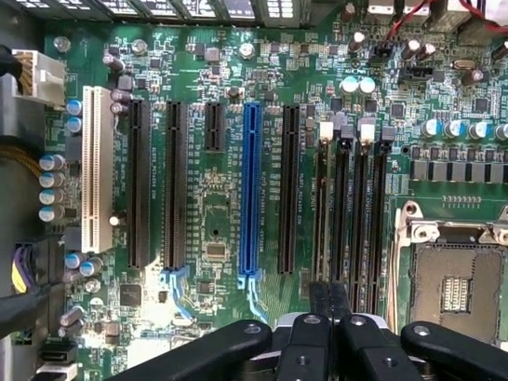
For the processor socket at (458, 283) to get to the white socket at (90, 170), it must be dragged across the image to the left.
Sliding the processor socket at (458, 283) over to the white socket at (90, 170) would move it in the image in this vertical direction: up.
